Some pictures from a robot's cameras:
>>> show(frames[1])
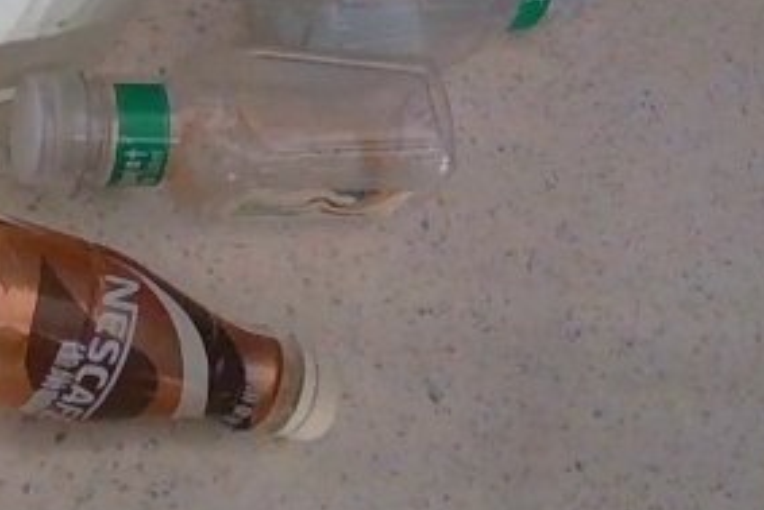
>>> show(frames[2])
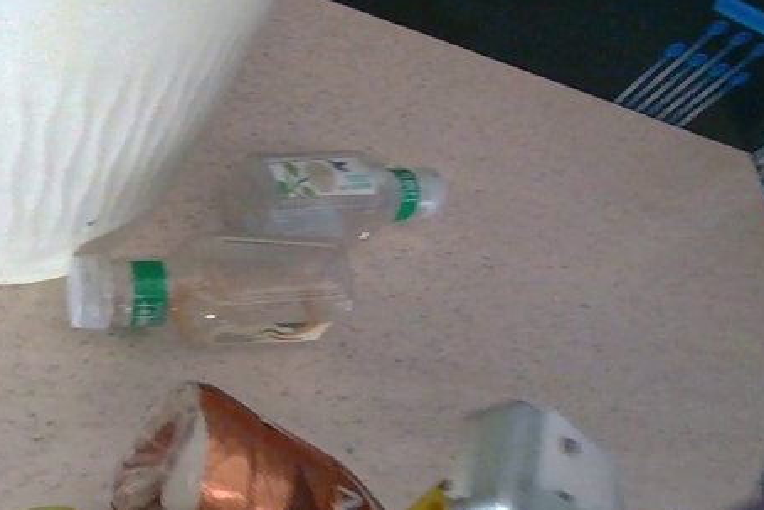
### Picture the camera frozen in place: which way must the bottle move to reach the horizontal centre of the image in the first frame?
Right.

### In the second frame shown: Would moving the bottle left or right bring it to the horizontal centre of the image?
Right.

